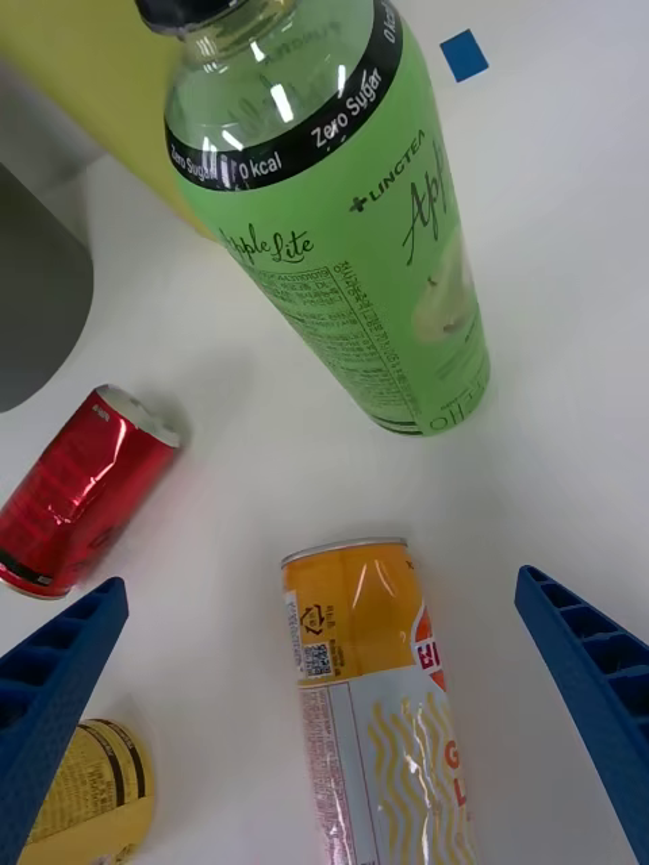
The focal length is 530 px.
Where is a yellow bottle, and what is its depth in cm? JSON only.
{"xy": [80, 804], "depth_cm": 20.2}
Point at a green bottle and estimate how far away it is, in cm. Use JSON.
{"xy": [340, 215], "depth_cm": 11.4}
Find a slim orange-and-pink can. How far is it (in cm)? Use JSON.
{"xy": [373, 703], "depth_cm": 17.4}
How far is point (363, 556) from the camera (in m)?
0.192
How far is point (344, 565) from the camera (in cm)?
19.0
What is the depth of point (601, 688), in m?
0.096
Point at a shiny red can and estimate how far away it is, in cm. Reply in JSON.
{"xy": [80, 495], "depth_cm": 25.6}
